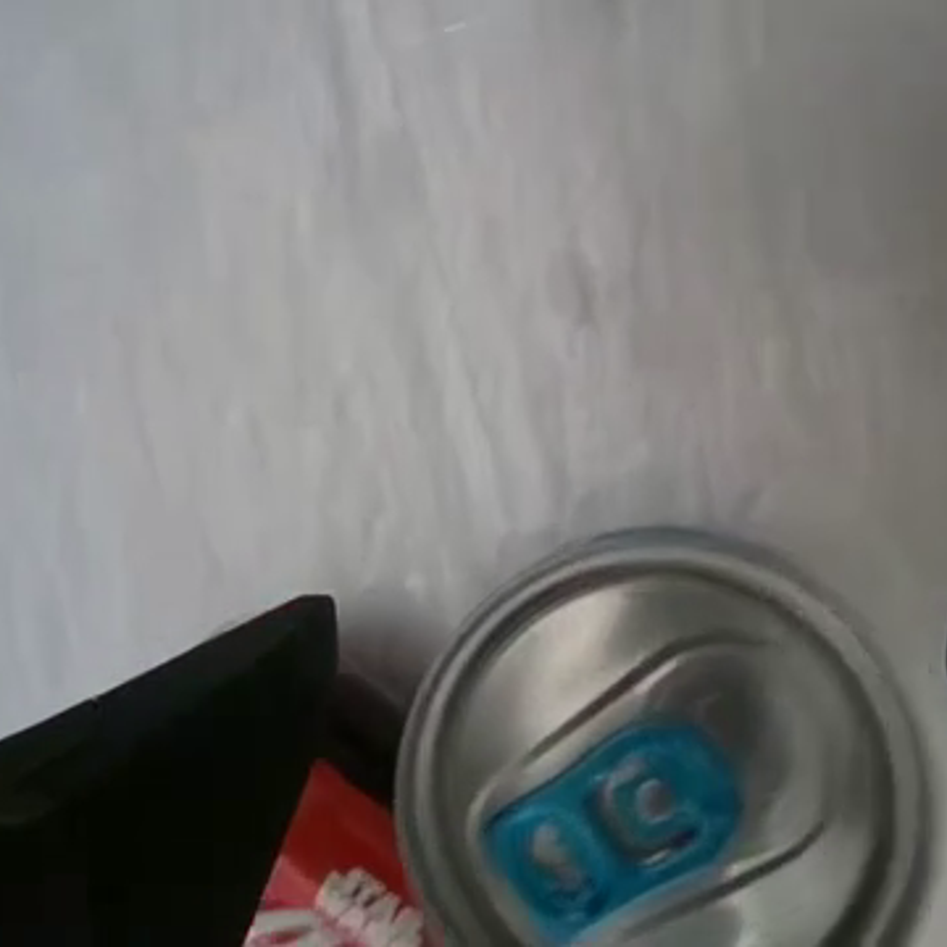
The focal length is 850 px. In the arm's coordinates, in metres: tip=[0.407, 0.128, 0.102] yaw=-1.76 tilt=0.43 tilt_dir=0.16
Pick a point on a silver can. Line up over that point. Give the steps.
Silver can: at (664, 777)
Where the gripper would land: (635, 630)
Offset right in the image ≈ 0.004 m
Offset up in the image ≈ -0.010 m
Image right, in the arm's axes = (cos(yaw), sin(yaw)) = (cos(-1.76), sin(-1.76)) = (-0.188, -0.982)
Image up, in the arm's axes = (-sin(yaw), cos(yaw)) = (0.982, -0.188)
Move = offset right * image right + offset up * image up = 0.004 * (-0.188, -0.982) + (-0.010) * (0.982, -0.188) = (-0.011, -0.002) m
Goal = tip + move = (0.407, 0.128) + (-0.011, -0.002) = (0.396, 0.126) m
Length of the move = sqrt((-0.011)^2 + (-0.002)^2) = 0.011 m
Already lined up (within 0.02 m)? 0.011 < 0.02, so yes
